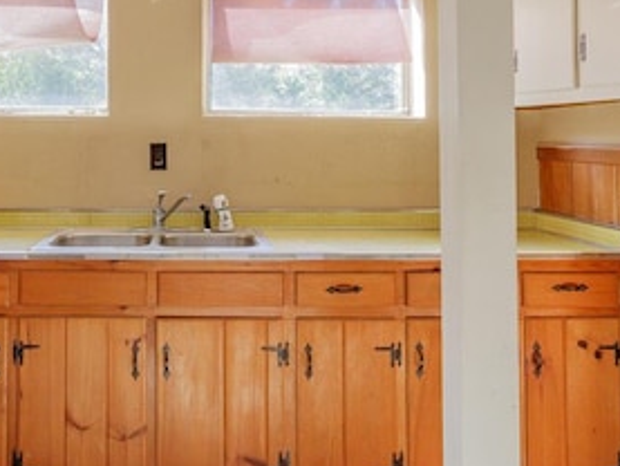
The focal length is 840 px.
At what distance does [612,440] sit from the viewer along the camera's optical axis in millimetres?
2935

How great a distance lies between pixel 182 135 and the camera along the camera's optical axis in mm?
3462

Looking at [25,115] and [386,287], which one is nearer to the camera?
[386,287]

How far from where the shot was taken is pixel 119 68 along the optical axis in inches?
135

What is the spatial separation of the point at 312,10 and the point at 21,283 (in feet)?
5.46

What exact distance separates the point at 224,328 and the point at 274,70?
49.8 inches

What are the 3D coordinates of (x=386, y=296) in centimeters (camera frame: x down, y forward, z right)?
(21, 285, 24)

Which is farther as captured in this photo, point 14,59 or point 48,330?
point 14,59

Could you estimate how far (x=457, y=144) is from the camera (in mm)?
1497

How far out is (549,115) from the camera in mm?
3581

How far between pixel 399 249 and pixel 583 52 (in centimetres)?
82

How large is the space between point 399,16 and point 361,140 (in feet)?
1.71

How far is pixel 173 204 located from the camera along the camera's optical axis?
342cm

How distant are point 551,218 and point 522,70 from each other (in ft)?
2.15

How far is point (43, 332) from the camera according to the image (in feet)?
8.81

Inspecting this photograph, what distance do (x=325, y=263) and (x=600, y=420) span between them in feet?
3.46

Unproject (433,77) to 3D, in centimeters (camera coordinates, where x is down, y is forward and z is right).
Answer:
(-63, 362, 49)

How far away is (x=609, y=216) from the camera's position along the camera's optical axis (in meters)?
3.11

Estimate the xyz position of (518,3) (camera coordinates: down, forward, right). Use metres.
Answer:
(-0.80, 3.18, 0.72)

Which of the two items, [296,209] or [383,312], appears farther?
[296,209]

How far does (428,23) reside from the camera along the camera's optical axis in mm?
3582
